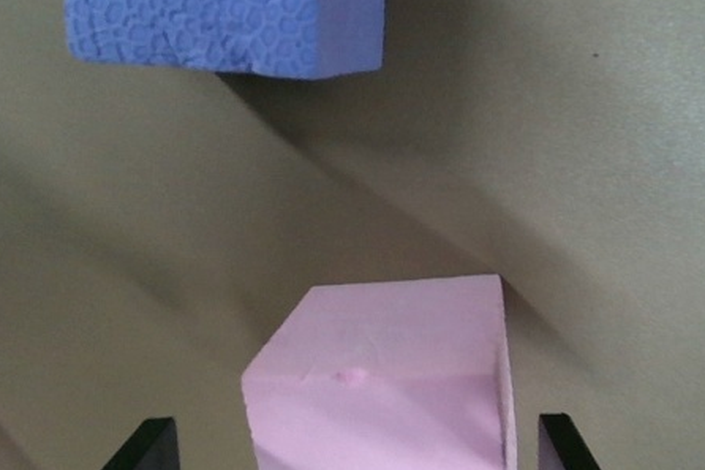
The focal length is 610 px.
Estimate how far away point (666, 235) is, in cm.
17.3
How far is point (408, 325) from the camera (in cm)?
15.8
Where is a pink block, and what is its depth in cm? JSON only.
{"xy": [377, 394], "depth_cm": 13.2}
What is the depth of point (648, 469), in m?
0.191
